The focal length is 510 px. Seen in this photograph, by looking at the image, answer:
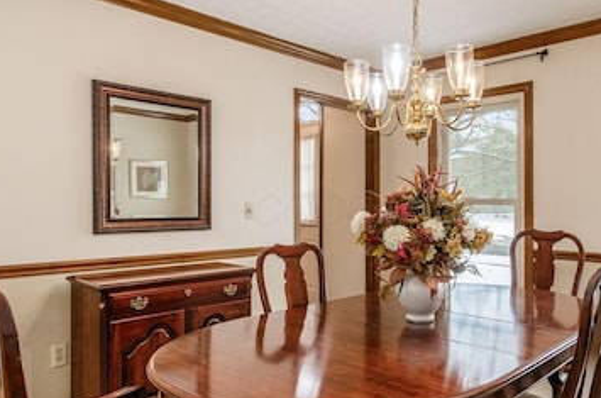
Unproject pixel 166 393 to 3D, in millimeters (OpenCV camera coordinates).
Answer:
(-356, 531, 1424)

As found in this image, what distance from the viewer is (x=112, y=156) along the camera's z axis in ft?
10.7

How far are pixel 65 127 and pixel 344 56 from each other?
7.82 feet

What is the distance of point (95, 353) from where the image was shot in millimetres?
2749

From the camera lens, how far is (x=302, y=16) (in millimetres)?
3573

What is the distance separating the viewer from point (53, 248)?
3.04 meters

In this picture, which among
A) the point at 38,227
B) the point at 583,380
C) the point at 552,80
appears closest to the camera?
the point at 583,380

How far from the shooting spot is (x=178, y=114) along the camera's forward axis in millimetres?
3552

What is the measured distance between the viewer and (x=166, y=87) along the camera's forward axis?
350cm

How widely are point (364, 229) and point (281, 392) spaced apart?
2.65 ft

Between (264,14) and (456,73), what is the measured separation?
179 cm

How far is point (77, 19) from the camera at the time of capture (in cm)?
313

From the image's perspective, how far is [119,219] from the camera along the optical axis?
129 inches

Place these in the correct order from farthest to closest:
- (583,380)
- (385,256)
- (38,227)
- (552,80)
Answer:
(552,80) → (38,227) → (385,256) → (583,380)

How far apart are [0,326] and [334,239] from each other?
4.50 metres

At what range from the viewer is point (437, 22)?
3618 mm

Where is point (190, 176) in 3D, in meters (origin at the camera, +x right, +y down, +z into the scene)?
(-0.74, -0.15, 3.62)

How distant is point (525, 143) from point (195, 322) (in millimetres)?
2786

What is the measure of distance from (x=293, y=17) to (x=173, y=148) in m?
1.23

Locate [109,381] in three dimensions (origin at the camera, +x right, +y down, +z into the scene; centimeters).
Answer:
(-97, 94, 273)

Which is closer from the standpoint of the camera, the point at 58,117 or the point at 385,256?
the point at 385,256

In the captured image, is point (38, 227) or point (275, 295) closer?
point (38, 227)

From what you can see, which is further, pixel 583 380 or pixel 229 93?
pixel 229 93
